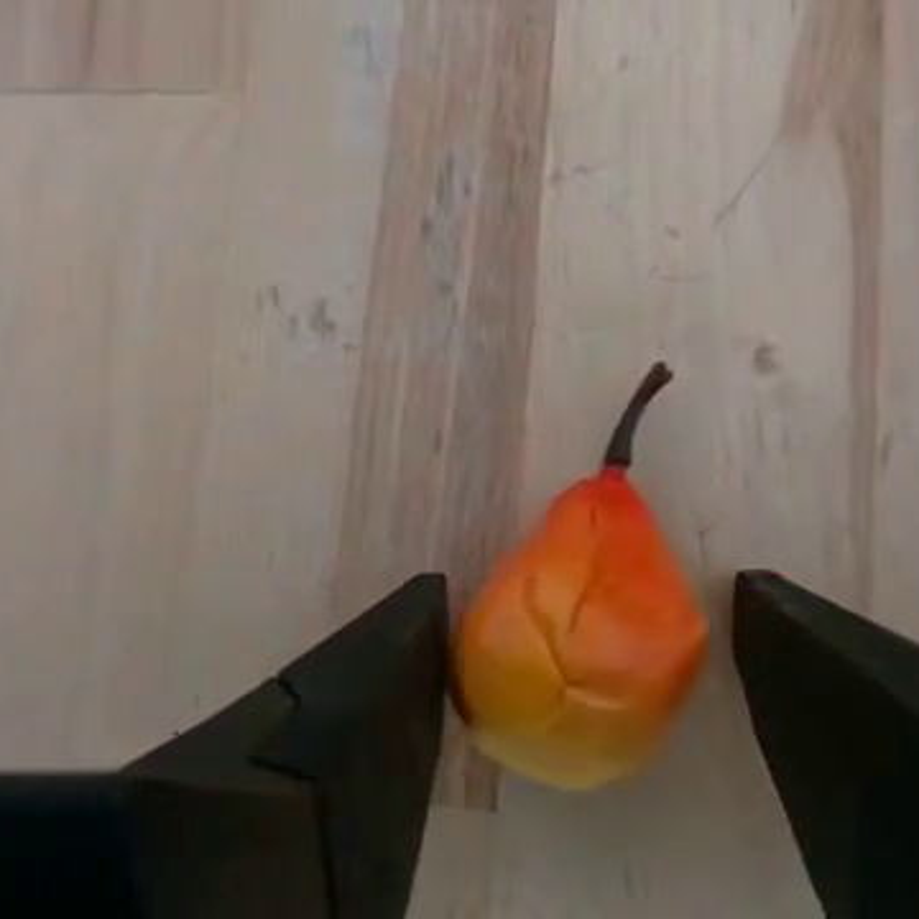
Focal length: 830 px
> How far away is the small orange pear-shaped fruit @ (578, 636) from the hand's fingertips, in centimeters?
Around 2.4 cm.
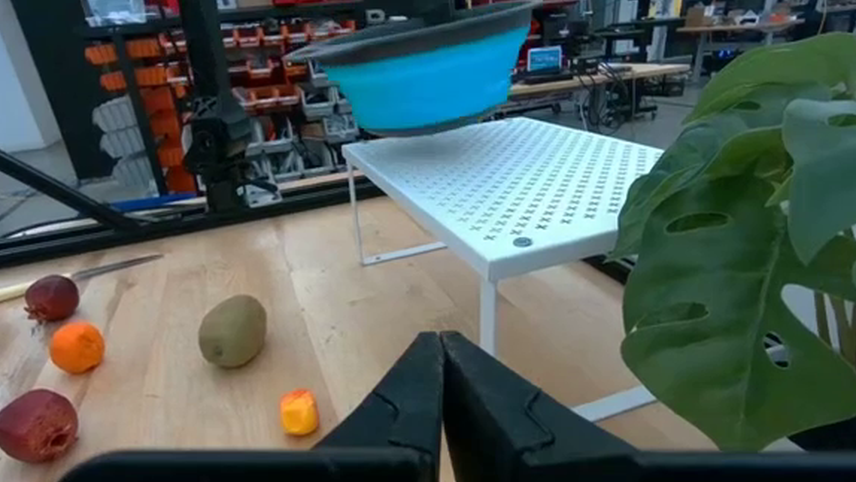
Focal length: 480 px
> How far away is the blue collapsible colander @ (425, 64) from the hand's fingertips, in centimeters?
Around 27.1 cm.
